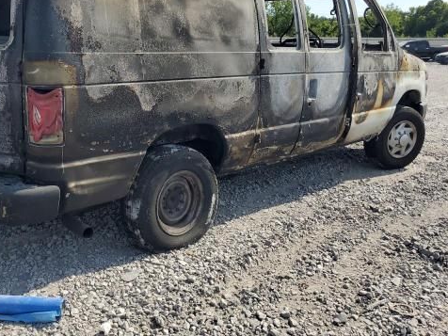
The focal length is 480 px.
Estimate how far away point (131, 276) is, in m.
3.439
